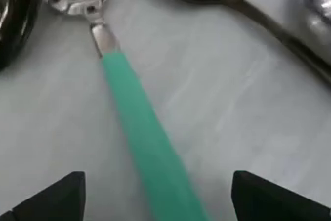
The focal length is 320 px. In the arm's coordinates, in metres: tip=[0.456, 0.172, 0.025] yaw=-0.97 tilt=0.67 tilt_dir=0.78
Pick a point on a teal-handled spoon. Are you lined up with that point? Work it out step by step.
Teal-handled spoon: pixel (146, 151)
Spot straight below the gripper: (159, 187)
Error right in the image ≈ -0.005 m
Error up in the image ≈ 0.014 m
Image right, in the arm's axes = (cos(yaw), sin(yaw)) = (cos(-0.97), sin(-0.97)) = (0.565, -0.825)
Image up, in the arm's axes = (-sin(yaw), cos(yaw)) = (0.825, 0.565)
Move = error right × image right + error up × image up = -0.005 × (0.565, -0.825) + 0.014 × (0.825, 0.565) = (0.009, 0.012) m
New position = tip + move = (0.456, 0.172) + (0.009, 0.012) = (0.465, 0.184) m
Distance to move = √(0.009² + 0.012²) = 0.015 m
Lined up (within 0.02 m)? 0.015 < 0.02, so yes
